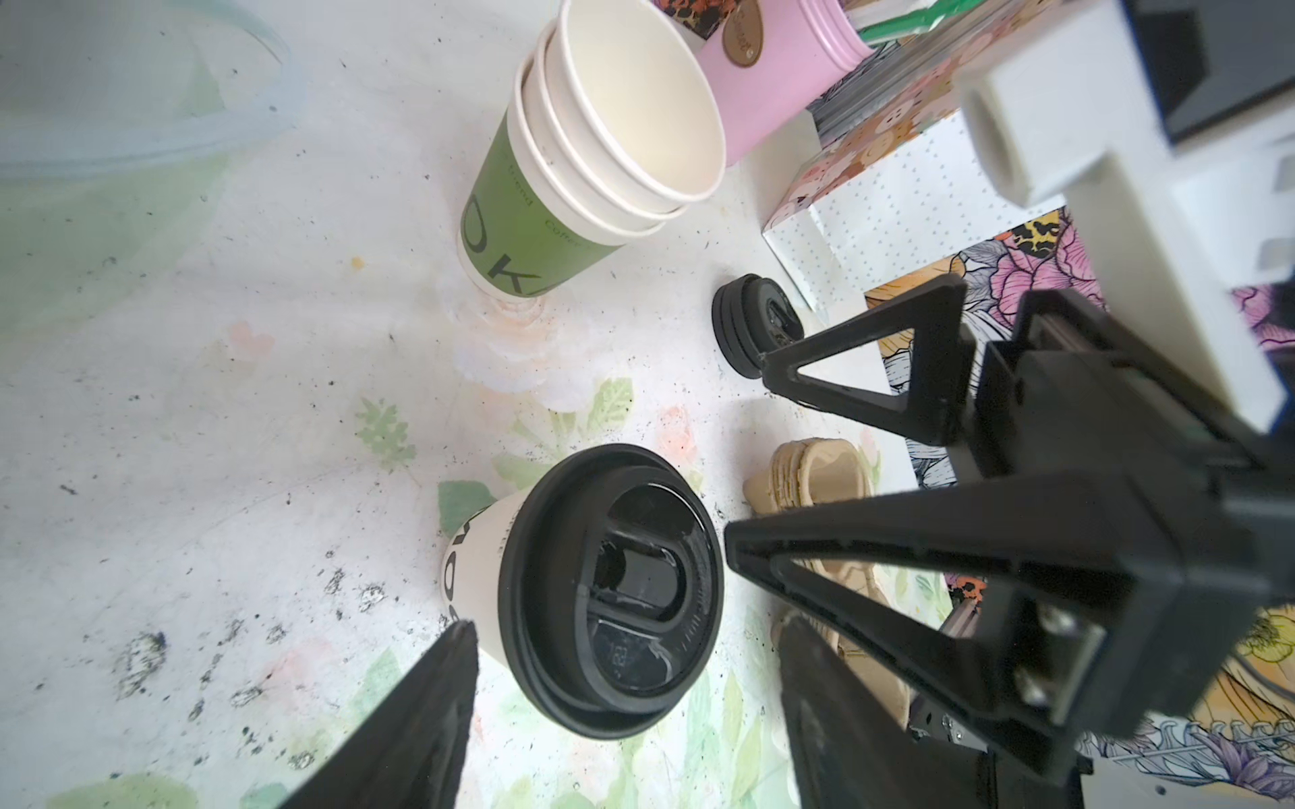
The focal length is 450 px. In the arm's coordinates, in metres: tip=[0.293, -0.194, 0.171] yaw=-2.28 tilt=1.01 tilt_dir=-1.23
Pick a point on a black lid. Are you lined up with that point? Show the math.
Black lid: at (614, 568)
Going straight down, the gripper lands at: (515, 629)
Error right in the image ~ 0.026 m
Error up in the image ~ 0.016 m
Image right, in the arm's axes = (cos(yaw), sin(yaw)) = (cos(-2.28), sin(-2.28)) = (-0.651, -0.759)
Image up, in the arm's axes = (-sin(yaw), cos(yaw)) = (0.759, -0.651)
Move = error right * image right + error up * image up = 0.026 * (-0.651, -0.759) + 0.016 * (0.759, -0.651) = (-0.005, -0.030) m
Target = tip + move = (0.293, -0.194) + (-0.005, -0.030) = (0.288, -0.224) m
Length of the move = sqrt((-0.005)**2 + (-0.030)**2) = 0.030 m
Lined up (within 0.02 m)? 0.030 >= 0.02, so no
